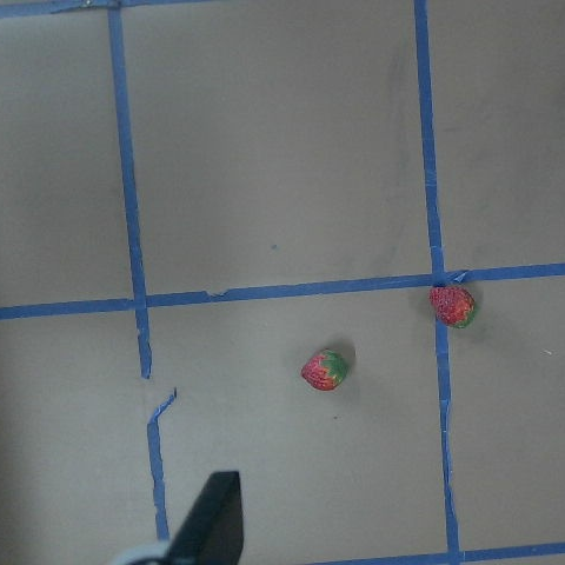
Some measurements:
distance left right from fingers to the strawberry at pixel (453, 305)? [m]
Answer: 0.055 metres right
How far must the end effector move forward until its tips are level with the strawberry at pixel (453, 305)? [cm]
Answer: around 26.3 centimetres
